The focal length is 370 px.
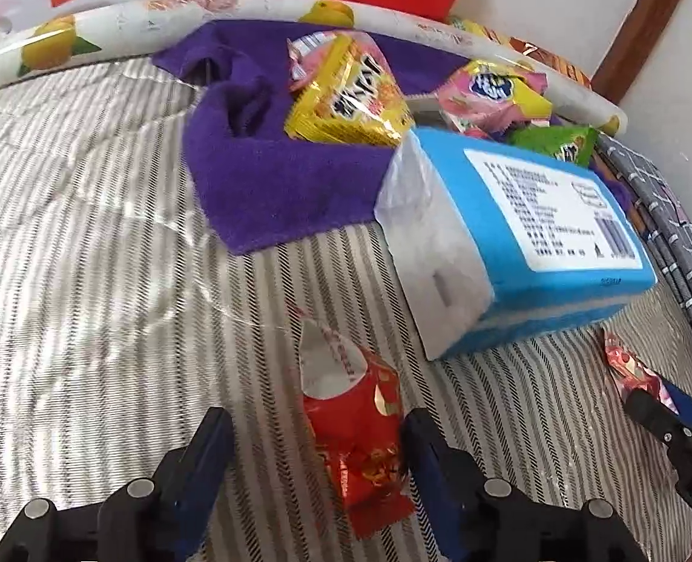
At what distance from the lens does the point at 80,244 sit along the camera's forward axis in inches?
5.64

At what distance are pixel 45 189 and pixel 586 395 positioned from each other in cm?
32.9

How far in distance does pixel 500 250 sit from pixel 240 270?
0.106m

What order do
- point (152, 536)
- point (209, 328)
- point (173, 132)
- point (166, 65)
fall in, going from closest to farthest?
point (152, 536) < point (209, 328) < point (173, 132) < point (166, 65)

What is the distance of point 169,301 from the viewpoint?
0.141 metres

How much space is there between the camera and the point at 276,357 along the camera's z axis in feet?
0.460

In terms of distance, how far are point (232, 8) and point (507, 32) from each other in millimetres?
482

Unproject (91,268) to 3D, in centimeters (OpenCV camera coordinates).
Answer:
(-11.3, -0.8, 13.8)

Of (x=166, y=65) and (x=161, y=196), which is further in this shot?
(x=166, y=65)

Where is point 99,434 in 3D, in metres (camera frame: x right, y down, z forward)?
(-0.087, 0.053, 0.103)

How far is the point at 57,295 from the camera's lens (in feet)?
0.414

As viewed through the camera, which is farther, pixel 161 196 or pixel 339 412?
pixel 161 196

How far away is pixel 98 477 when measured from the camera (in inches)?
3.71

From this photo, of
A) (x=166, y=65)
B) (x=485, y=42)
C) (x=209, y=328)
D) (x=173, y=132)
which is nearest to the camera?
(x=209, y=328)

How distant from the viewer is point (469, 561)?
0.189 feet

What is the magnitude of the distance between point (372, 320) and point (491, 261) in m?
0.061

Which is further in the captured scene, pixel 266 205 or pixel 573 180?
pixel 573 180

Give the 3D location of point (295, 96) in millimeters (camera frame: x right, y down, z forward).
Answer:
(-30, -120, 218)

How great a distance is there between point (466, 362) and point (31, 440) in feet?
0.617

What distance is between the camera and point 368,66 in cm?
18.5

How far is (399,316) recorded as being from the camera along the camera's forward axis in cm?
16.7

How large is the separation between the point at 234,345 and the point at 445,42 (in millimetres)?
366

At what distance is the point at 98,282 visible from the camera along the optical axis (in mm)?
136
